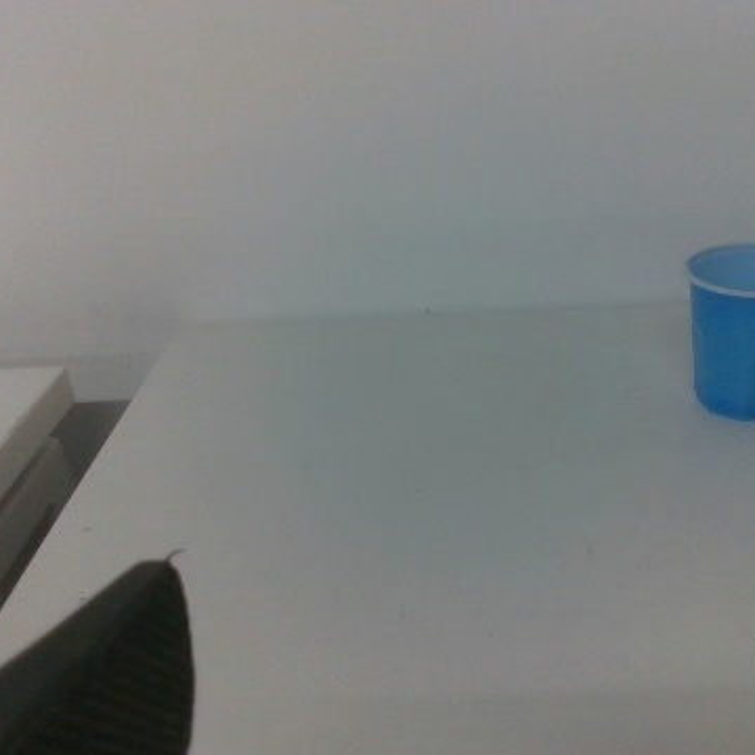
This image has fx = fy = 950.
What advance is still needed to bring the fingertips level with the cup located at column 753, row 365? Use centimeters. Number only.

34.6

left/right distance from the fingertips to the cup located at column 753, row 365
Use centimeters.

right: 15.0

